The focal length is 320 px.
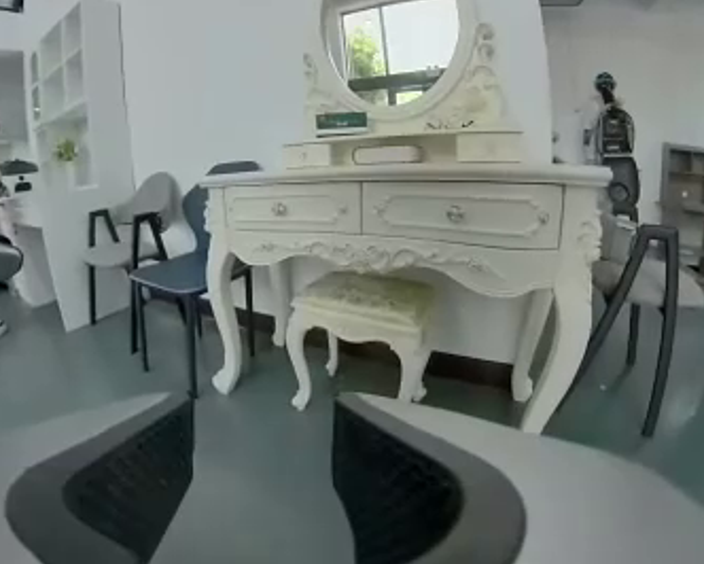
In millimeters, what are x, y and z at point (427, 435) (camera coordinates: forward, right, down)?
(77, 19, 37)

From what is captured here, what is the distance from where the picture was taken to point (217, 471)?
0.689 m

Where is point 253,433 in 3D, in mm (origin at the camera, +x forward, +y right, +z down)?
(818, -249, 419)

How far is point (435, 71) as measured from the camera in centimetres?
70.5

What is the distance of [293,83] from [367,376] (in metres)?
0.956

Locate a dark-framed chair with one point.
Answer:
(630, 291)

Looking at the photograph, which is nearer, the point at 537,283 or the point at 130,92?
the point at 537,283

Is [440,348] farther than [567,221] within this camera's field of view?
Yes

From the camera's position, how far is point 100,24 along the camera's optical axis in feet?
2.852

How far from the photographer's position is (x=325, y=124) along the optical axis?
77.0 centimetres

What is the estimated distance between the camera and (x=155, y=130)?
1.084 meters

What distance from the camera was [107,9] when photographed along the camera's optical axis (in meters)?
0.865

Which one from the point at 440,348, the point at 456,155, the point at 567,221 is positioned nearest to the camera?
the point at 567,221

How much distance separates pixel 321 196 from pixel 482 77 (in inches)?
18.01

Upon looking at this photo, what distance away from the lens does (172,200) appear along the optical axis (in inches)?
45.26

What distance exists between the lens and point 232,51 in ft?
2.817

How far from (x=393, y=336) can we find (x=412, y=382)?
12.4 cm

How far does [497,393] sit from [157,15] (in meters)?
1.883
